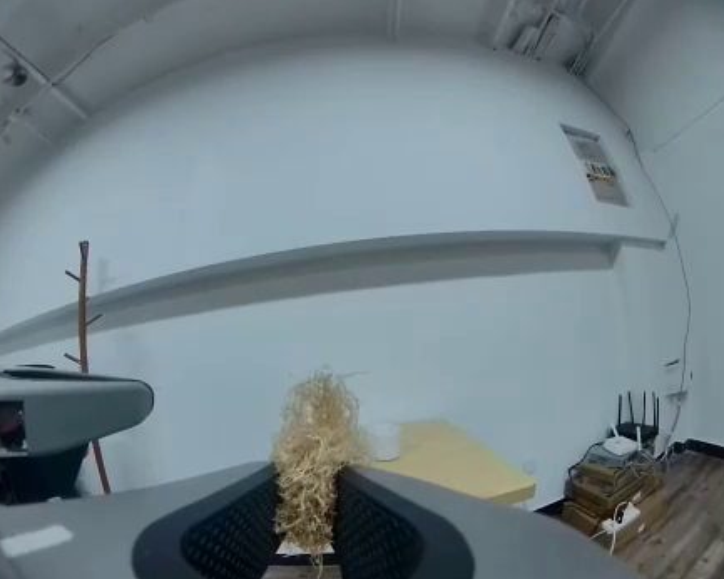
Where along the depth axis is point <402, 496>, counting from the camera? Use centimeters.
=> ~6.4 cm
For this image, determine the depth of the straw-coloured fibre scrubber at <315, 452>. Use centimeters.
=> ~7.4 cm
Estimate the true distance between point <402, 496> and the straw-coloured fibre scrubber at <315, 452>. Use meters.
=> ~0.033 m
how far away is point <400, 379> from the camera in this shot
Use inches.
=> ~39.9 in
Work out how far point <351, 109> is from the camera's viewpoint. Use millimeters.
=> ~1135 mm
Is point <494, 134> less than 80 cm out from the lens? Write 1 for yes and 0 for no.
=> 0
